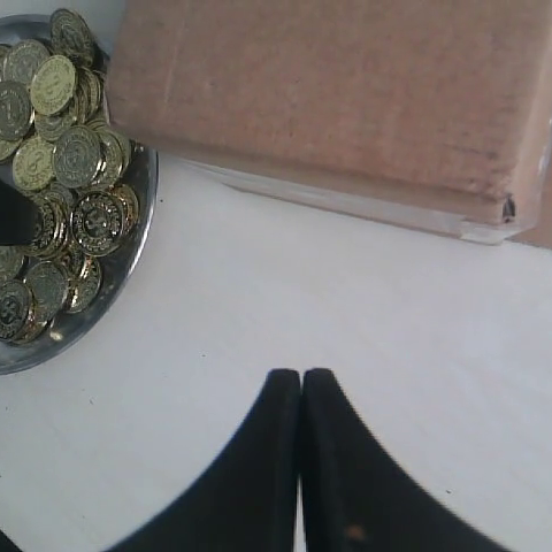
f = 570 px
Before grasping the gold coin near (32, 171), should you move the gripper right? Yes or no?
No.

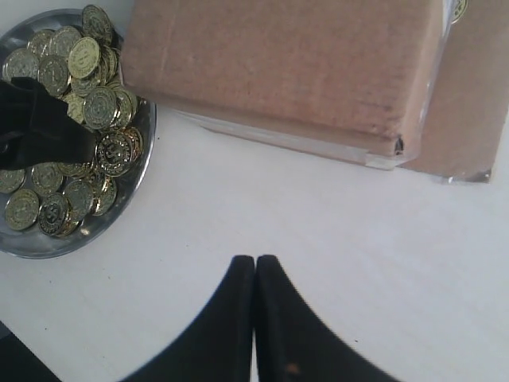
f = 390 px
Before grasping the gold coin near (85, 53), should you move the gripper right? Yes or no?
No.

